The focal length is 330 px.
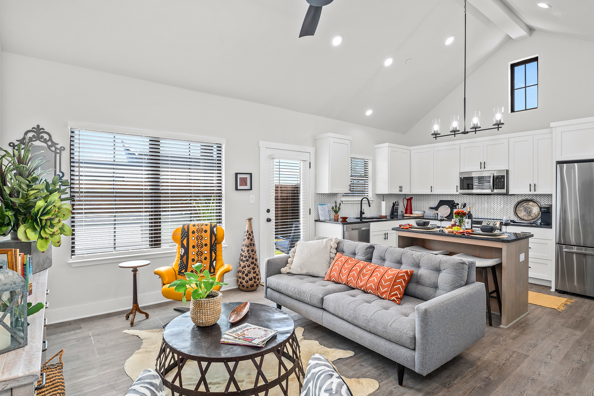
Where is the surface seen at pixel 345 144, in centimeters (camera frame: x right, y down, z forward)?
(85, -95, 576)

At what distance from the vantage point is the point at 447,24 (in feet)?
15.7

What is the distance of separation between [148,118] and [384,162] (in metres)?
4.41

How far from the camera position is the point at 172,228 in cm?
413

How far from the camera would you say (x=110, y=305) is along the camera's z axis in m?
3.65

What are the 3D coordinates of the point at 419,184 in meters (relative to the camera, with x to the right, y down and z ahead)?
(2.50, -0.28, 6.73)

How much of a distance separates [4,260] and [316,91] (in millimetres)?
4612

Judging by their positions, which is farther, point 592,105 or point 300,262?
point 592,105

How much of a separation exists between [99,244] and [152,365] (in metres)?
1.72

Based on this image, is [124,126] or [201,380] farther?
[124,126]

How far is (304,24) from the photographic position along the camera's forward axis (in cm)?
275

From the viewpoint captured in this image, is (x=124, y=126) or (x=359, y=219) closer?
(x=124, y=126)

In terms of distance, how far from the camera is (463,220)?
3971 mm

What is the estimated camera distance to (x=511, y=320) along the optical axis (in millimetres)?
3412

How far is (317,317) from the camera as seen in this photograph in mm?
2952

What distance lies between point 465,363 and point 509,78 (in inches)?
207

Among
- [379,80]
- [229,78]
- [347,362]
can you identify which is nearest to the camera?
[347,362]

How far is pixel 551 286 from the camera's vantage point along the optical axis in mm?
4657

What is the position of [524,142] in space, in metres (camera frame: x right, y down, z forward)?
(3.57, -0.87, 5.22)

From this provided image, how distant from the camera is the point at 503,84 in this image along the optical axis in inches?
232

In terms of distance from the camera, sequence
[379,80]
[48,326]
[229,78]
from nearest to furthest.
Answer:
[48,326] → [229,78] → [379,80]

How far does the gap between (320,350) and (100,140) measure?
318 cm

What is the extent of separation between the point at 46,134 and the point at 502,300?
16.2ft
